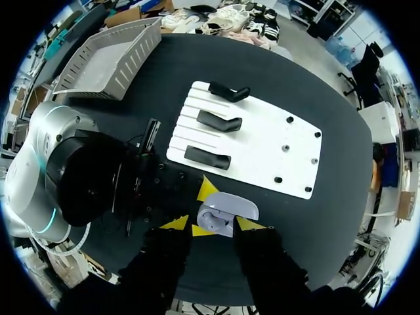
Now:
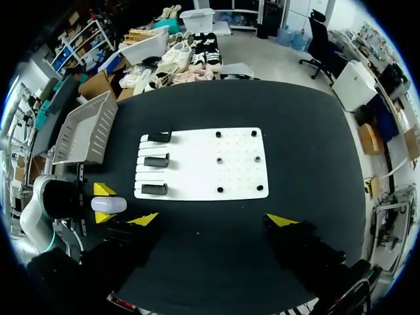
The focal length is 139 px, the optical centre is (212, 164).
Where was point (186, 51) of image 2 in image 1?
[244, 15]
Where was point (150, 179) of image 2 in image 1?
[198, 141]
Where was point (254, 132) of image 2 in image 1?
[318, 133]
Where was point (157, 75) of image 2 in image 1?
[208, 24]
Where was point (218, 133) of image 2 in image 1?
[290, 118]
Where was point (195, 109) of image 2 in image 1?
[267, 79]
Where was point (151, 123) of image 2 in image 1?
[207, 71]
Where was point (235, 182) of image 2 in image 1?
[292, 176]
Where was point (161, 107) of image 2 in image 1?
[226, 58]
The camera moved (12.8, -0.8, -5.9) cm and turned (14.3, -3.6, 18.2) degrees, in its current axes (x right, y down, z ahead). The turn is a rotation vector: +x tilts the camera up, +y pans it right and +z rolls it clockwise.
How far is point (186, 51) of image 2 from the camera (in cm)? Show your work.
In image 1: (244, 15)
Lens distortion: too large to triangulate
Depth by eye ≈ 69.7 cm
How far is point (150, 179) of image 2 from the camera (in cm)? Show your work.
In image 1: (198, 141)
Lens distortion: too large to triangulate
Depth by eye ≈ 29.2 cm
